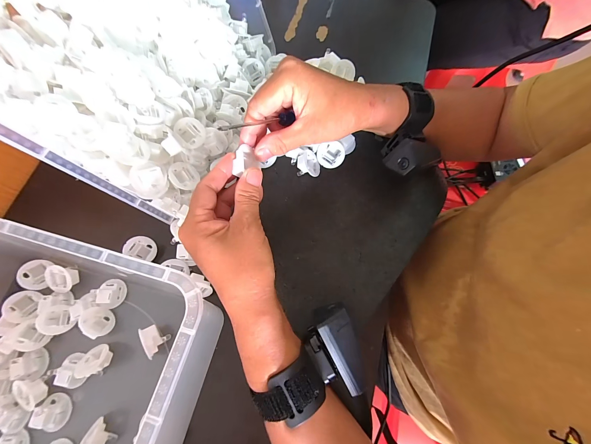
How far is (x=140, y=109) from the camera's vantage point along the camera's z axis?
255 mm

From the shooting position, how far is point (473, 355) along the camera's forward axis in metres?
0.213

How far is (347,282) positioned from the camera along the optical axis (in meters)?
0.277

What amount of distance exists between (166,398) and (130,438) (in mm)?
197

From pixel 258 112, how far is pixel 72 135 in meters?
0.183

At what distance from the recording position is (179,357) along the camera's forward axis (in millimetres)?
140

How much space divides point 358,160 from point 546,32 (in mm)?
737

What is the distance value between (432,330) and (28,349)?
426mm

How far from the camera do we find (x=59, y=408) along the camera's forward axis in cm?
25.6

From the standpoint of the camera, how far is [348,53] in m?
0.473

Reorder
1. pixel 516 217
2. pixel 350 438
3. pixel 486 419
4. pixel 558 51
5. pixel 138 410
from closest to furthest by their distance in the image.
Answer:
pixel 486 419 < pixel 350 438 < pixel 516 217 < pixel 138 410 < pixel 558 51

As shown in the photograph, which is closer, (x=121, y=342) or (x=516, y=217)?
(x=516, y=217)

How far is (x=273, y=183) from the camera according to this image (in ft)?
1.044

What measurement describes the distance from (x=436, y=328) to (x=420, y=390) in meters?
0.104

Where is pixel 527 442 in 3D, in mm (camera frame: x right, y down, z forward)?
(138, 131, 151)

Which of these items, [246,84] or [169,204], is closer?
[169,204]

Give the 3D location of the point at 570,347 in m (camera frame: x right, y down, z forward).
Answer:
(0.172, 0.078, 0.158)

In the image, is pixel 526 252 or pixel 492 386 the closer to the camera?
pixel 492 386

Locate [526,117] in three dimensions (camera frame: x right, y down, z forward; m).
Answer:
(0.246, -0.111, 0.270)

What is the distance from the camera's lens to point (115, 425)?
0.840 feet

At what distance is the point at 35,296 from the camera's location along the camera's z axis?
0.939 ft

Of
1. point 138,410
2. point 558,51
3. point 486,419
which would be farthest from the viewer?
point 558,51

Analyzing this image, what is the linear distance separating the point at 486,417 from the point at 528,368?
45 millimetres
